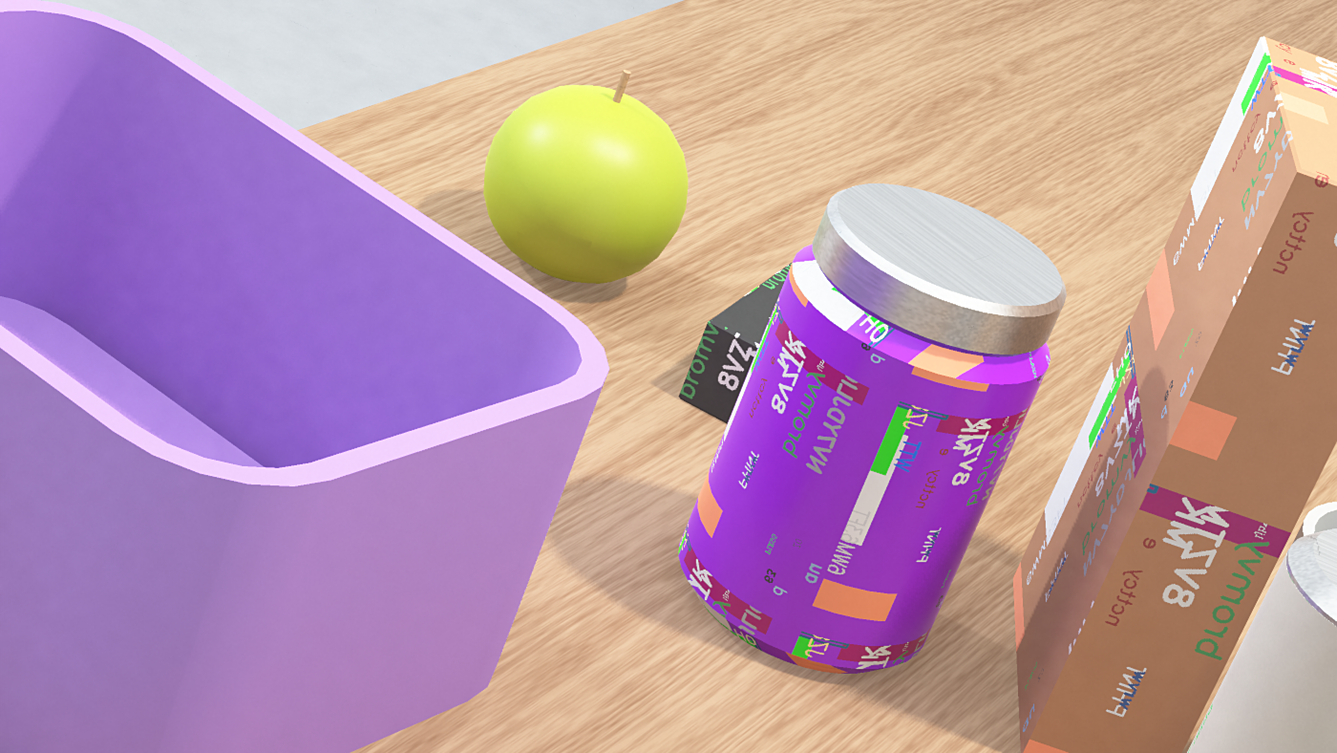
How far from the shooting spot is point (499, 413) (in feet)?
2.357

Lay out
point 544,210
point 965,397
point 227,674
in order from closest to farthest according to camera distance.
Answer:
point 227,674, point 965,397, point 544,210

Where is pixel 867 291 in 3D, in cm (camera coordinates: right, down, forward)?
(4.9, -2.1, 80.0)

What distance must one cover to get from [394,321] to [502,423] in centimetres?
9.4

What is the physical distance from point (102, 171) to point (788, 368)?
18.8 cm

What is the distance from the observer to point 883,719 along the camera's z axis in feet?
2.740

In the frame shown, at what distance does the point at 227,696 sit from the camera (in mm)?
683

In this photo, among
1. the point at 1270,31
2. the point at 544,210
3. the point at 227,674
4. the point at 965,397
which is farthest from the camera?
the point at 1270,31

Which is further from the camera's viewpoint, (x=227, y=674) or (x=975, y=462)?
(x=975, y=462)

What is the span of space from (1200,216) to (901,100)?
0.410 metres

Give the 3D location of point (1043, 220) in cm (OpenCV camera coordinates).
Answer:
(13.8, -5.8, 119.2)

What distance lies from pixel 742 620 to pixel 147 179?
19.2 centimetres

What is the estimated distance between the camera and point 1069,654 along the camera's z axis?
0.827m

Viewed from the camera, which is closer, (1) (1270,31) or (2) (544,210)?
(2) (544,210)

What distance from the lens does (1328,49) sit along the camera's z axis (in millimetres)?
1517

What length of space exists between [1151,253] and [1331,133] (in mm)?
400

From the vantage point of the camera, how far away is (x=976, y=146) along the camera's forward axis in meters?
1.236

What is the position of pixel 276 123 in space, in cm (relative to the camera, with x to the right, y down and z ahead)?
(-9.9, -6.4, 81.4)

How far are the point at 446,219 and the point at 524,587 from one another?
26.4cm

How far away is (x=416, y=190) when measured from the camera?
3.361 ft

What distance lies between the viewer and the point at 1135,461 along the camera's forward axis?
2.718 ft

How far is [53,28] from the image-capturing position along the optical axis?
2.722 ft

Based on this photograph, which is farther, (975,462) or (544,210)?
(544,210)
